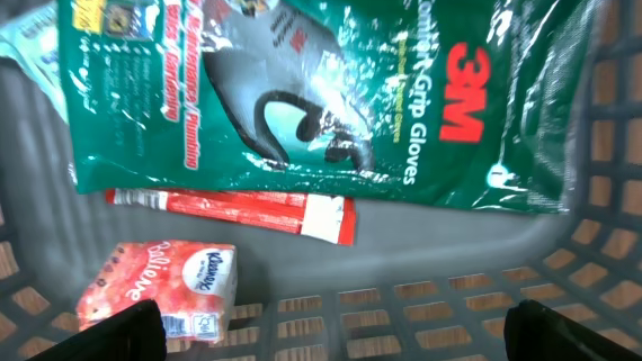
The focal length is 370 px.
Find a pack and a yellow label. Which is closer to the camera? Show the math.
Pack: at (386, 93), depth ≈ 20.7 cm
Yellow label: at (90, 21), depth ≈ 17.4 cm
Compare the depths: 17.4 < 20.7
Closer to the camera: yellow label
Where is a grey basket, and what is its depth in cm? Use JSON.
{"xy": [442, 267], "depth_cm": 25.2}
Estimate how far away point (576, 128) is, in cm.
24.1
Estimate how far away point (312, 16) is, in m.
0.194
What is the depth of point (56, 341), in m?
0.199
